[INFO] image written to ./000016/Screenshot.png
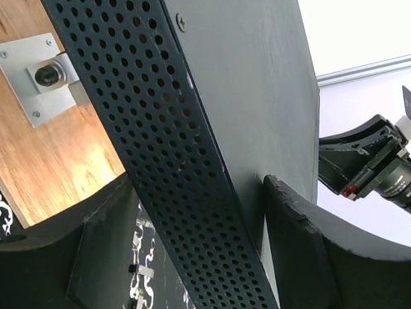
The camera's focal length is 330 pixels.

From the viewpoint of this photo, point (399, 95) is 885 mm away.
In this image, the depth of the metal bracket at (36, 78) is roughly 390 mm.
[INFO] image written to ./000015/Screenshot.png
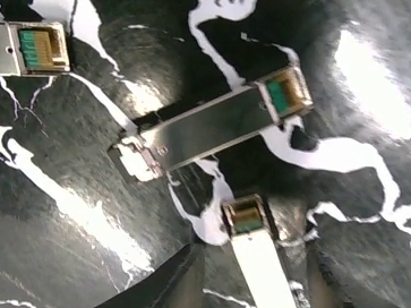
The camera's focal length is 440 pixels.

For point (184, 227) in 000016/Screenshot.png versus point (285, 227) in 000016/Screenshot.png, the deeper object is point (184, 227) in 000016/Screenshot.png.
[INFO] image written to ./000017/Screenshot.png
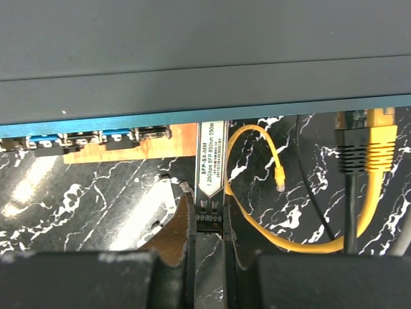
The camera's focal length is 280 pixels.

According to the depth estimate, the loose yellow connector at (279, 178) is 437 mm from the camera.
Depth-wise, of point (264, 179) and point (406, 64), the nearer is point (406, 64).
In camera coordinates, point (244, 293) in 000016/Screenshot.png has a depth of 147 mm.
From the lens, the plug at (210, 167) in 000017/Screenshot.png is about 125 mm away.
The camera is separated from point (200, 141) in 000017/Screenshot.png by 123 mm.
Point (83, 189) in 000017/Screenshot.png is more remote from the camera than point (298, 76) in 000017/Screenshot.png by 311 mm.
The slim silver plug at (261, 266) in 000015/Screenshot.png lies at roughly 146 mm from the camera.
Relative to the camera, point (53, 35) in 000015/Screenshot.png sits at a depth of 128 mm.
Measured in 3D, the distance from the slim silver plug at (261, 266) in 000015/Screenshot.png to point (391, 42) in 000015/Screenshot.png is 81 mm.
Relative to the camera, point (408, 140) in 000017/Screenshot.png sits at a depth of 469 mm.
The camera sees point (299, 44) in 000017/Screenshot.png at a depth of 111 mm.
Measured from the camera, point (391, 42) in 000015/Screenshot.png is 120 mm away.
